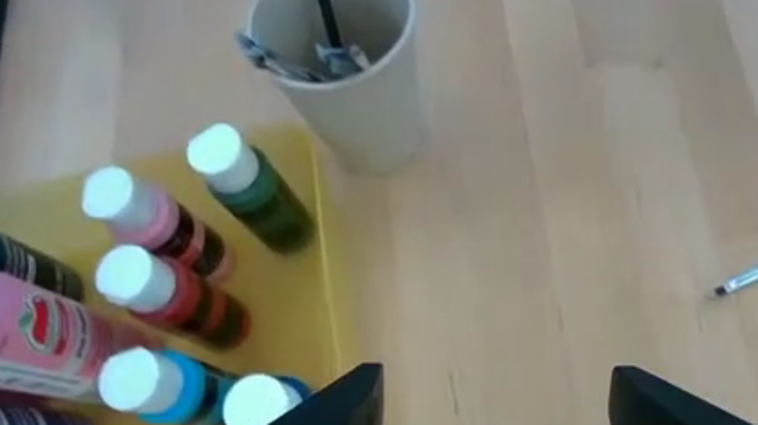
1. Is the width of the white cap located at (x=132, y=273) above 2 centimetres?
yes
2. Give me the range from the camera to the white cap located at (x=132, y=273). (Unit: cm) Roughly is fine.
26
